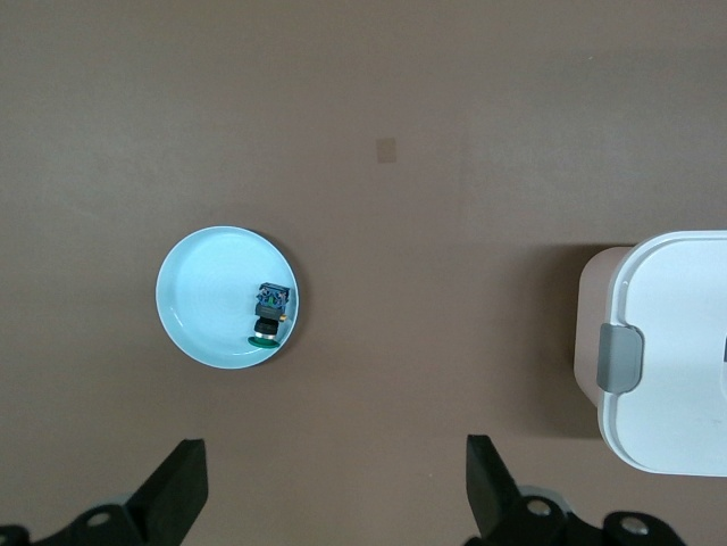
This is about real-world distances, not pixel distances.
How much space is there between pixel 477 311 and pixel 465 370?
8.0 cm

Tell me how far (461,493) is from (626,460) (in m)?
0.239

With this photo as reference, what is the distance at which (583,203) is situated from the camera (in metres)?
0.538

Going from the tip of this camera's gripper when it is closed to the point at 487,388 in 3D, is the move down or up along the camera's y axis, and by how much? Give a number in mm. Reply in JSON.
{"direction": "down", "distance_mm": 82}

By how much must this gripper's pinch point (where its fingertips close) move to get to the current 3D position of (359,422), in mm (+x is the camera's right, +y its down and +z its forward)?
(0, 131, 426)

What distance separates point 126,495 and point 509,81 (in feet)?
2.467

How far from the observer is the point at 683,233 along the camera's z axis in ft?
1.298

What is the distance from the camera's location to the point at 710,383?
0.406 meters

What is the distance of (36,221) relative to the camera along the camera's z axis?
1.889ft

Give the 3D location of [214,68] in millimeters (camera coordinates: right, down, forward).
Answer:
(-189, -258, 539)

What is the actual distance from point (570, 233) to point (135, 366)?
23.49 inches

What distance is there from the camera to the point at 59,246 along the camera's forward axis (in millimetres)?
579

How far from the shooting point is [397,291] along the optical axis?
1.851ft

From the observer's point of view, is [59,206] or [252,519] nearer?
[59,206]

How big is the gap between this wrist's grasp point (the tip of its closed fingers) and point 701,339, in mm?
397

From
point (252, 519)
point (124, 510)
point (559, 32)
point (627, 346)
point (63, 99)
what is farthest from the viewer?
point (252, 519)

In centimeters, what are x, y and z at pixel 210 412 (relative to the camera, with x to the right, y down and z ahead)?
(-21.4, 18.3, 59.9)

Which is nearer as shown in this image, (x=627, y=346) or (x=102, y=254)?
(x=627, y=346)

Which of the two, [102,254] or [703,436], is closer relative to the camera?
[703,436]

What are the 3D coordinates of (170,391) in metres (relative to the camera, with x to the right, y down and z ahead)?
(-0.268, 0.155, 0.598)

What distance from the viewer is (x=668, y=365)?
40.6cm

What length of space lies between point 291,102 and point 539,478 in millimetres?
584

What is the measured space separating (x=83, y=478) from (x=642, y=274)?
0.749 meters

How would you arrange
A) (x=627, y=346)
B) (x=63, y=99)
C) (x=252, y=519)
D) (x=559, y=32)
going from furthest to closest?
(x=252, y=519), (x=63, y=99), (x=559, y=32), (x=627, y=346)

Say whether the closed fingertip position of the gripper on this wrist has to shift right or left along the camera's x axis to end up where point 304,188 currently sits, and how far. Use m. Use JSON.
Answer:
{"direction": "left", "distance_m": 0.068}

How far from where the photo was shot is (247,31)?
1.742 ft

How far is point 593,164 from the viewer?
20.92 inches
